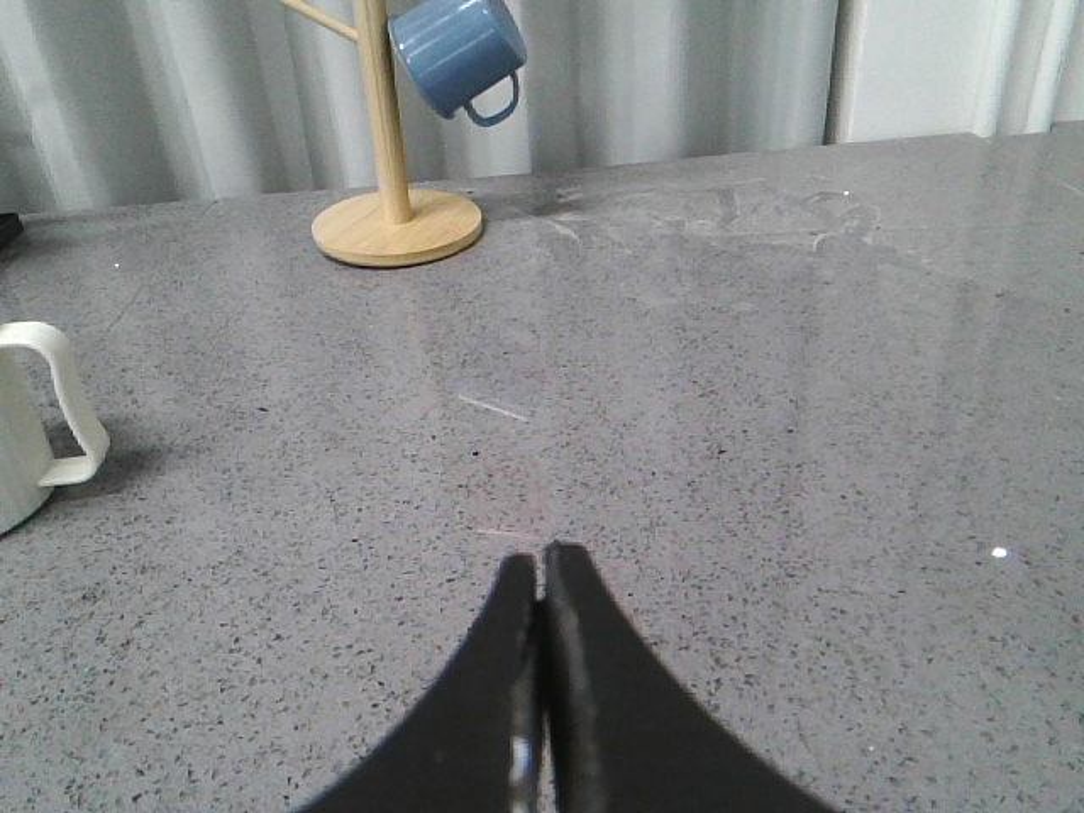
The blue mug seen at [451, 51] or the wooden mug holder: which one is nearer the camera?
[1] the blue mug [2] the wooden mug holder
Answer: [1] the blue mug
